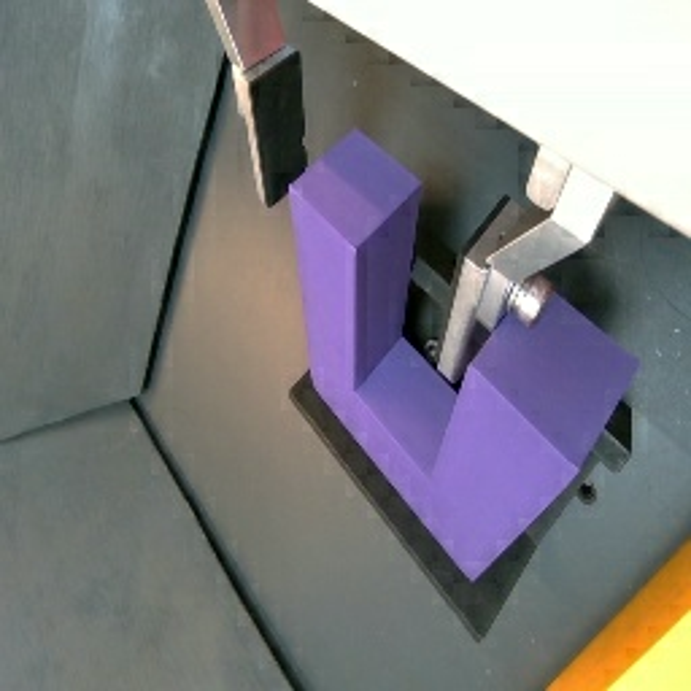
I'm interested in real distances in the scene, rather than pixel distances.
(1) Say how far pixel column 657, row 306 is from pixel column 255, row 287.
Solution: Around 8.4 inches.
(2) how far away is pixel column 163, row 130 from the camera in this shot
Solution: Around 11.0 inches.
(3) Tell me the distance from the viewpoint to pixel column 419, row 452.
Solution: Around 6.4 inches.
(4) How far is pixel column 163, row 130 away from pixel column 168, row 55?
Solution: Around 1.4 inches.
(5) Can you measure pixel column 419, row 452 to pixel column 257, row 303?
Solution: Around 6.0 inches.
